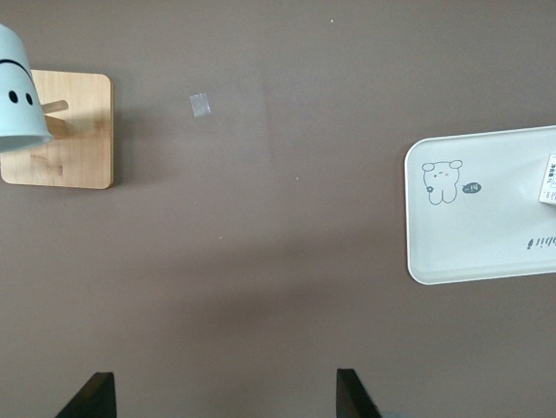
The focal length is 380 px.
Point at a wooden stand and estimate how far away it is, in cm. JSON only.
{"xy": [76, 160], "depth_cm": 53.7}
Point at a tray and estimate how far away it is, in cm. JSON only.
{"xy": [478, 222], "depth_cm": 56.3}
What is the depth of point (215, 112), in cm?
53.6
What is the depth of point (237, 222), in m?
0.56
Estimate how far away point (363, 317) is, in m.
0.59
